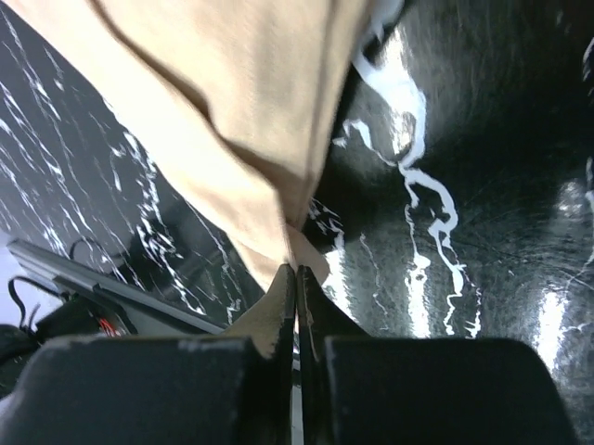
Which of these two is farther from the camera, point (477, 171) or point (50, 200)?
point (50, 200)

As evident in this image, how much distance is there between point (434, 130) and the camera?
11.9 centimetres

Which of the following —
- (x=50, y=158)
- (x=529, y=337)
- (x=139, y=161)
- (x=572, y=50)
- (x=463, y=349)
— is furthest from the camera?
(x=50, y=158)

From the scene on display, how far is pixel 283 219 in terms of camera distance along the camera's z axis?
15.0 cm

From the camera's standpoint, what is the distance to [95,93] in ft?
0.726

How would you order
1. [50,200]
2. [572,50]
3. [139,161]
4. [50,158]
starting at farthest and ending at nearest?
[50,200] > [50,158] > [139,161] > [572,50]

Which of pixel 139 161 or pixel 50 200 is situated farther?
pixel 50 200

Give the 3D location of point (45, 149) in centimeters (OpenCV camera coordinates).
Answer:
(-22.4, -6.8, 31.6)

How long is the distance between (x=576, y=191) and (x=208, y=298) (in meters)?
0.249

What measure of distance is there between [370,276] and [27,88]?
290 millimetres

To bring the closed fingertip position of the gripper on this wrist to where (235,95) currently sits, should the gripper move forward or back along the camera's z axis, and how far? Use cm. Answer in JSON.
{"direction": "back", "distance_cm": 2.2}

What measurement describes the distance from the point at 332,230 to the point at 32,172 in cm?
35.4

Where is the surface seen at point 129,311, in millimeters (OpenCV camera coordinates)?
(-198, 99, 419)

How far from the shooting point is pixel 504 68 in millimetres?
99

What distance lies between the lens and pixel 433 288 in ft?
0.506

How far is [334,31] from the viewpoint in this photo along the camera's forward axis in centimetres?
11.0

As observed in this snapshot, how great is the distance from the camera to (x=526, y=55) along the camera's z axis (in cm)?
9.5

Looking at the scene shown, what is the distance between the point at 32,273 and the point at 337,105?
71.0cm

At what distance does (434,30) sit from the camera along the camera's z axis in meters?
0.104

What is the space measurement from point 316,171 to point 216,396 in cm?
12.1

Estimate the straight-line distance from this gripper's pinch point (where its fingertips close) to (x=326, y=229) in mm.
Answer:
32

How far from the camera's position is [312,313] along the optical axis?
0.308 feet

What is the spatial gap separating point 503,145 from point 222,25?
95 millimetres

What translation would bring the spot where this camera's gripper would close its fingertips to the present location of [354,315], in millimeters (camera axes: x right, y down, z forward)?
(30, 29, 46)

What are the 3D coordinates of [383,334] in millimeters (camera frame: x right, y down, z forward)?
(43, 56, 189)

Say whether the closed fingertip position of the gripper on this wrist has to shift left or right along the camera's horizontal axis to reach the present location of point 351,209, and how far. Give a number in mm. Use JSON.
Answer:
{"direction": "right", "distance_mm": 24}

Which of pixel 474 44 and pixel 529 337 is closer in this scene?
pixel 474 44
